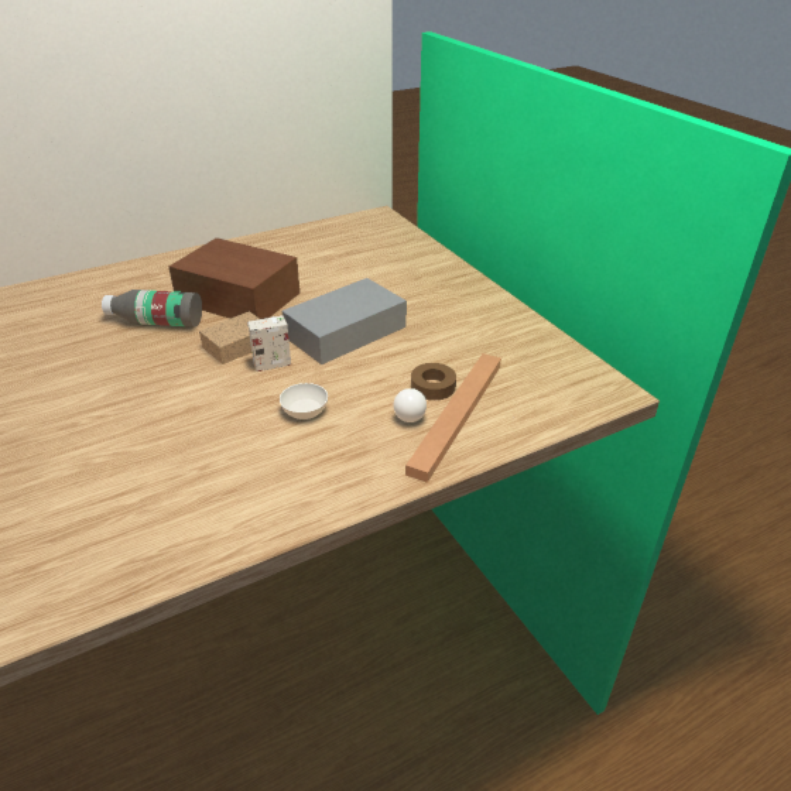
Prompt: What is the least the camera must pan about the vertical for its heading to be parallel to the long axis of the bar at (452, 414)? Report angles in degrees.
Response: 26 deg

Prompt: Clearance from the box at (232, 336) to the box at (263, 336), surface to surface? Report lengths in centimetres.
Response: 2 cm

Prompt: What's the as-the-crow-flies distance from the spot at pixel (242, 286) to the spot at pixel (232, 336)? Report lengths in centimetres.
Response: 9 cm

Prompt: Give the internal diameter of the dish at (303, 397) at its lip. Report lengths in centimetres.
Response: 6 cm

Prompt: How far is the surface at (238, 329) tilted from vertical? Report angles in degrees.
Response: 90 deg

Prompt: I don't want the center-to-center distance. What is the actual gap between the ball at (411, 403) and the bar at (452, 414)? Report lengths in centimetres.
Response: 2 cm

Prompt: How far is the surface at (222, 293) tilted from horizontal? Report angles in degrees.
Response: 90 deg

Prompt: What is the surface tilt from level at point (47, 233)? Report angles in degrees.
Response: 90 deg

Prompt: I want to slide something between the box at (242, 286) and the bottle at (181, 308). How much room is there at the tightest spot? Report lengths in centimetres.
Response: 1 cm

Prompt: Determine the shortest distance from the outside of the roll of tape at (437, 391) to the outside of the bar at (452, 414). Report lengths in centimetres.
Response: 1 cm

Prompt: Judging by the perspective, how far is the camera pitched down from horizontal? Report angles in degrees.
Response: 37 deg

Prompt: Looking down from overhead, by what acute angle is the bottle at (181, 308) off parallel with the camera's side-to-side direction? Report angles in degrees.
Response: 6 deg

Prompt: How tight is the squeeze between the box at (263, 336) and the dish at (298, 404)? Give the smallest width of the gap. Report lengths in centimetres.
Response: 8 cm

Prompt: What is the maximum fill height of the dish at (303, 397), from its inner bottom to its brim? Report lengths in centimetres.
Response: 2 cm

